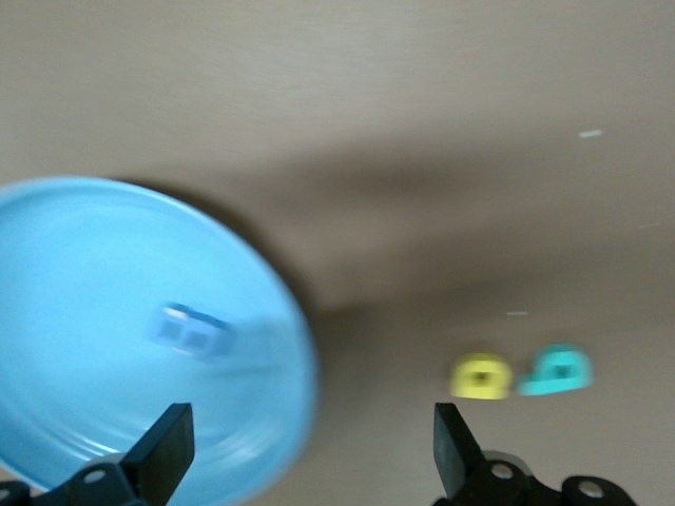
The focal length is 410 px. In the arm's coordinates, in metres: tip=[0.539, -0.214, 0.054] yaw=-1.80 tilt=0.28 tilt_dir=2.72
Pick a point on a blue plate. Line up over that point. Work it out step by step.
Blue plate: at (139, 308)
Where the gripper would land: (327, 332)
Offset right in the picture ≈ -0.098 m
Offset up in the picture ≈ 0.018 m
Picture right, in the arm's axes = (cos(yaw), sin(yaw)) = (cos(-1.80), sin(-1.80)) = (-0.227, -0.974)
Picture up, in the arm's axes = (-sin(yaw), cos(yaw)) = (0.974, -0.227)
Move = offset right * picture right + offset up * picture up = -0.098 * (-0.227, -0.974) + 0.018 * (0.974, -0.227) = (0.040, 0.091) m
Target = tip + move = (0.539, -0.214) + (0.040, 0.091) = (0.579, -0.123) m
Distance to move = sqrt(0.040^2 + 0.091^2) = 0.099 m
Lined up already (within 0.02 m)? 0.099 >= 0.02, so no
